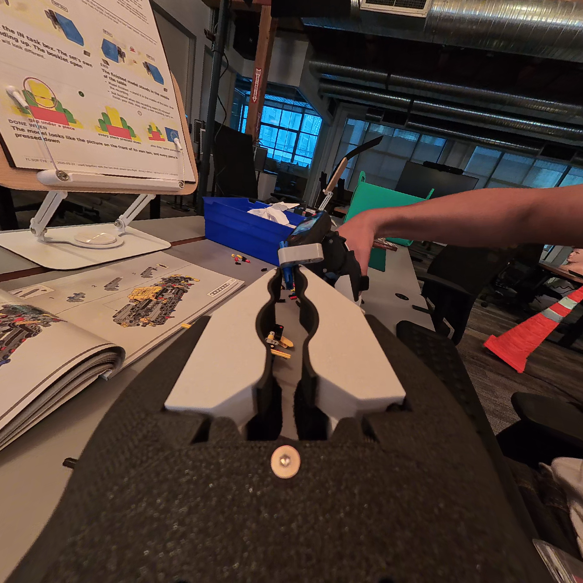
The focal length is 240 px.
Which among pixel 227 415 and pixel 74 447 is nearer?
pixel 227 415

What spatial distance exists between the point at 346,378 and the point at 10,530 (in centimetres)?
21.0

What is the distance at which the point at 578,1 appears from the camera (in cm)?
213.6

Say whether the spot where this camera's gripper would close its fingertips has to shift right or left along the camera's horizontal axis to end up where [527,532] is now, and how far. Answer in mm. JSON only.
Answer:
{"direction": "right", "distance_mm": 173}

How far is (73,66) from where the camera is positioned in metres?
0.33

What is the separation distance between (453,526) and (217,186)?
56.99 inches

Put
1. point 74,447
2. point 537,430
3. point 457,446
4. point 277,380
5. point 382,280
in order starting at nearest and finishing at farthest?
point 457,446
point 74,447
point 277,380
point 537,430
point 382,280

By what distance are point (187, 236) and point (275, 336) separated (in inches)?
17.14

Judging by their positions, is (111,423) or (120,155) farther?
(120,155)

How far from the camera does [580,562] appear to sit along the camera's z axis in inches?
7.44

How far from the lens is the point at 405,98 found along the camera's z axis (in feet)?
15.76

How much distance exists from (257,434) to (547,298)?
4.50 meters

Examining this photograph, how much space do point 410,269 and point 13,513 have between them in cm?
102.6

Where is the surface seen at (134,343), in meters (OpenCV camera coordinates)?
(-0.171, 0.057, 0.267)

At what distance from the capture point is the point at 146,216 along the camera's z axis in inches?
99.16

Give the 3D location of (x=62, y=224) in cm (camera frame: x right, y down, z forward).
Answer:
(-181.2, -52.7, 193.4)

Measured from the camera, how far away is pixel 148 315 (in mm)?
314

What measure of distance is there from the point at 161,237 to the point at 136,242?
0.268ft

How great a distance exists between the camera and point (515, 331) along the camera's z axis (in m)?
1.88

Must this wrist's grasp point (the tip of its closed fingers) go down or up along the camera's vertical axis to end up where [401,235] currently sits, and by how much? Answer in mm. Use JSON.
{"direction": "up", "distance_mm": 79}

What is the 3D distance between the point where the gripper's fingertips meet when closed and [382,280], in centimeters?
61.6

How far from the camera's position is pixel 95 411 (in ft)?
0.65

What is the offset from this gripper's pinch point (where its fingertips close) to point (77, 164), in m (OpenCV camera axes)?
(-0.285, -0.154, 0.173)

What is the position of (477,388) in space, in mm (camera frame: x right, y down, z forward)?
(1164, 604, 1528)

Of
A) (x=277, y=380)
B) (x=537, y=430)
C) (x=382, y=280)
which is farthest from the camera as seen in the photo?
(x=382, y=280)

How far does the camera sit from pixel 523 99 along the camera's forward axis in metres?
3.71
